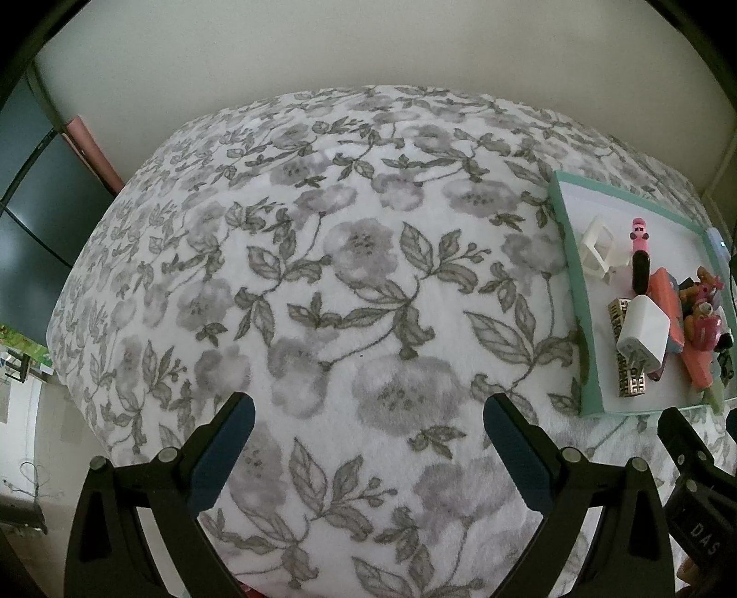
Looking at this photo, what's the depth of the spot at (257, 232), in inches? about 10.8 in
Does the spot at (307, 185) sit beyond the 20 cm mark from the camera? yep
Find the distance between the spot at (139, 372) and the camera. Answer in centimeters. about 23.1 cm
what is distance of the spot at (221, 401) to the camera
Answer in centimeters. about 20.6 cm
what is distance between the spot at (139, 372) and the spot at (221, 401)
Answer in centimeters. about 13.0 cm
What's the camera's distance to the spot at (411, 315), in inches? about 8.3 in
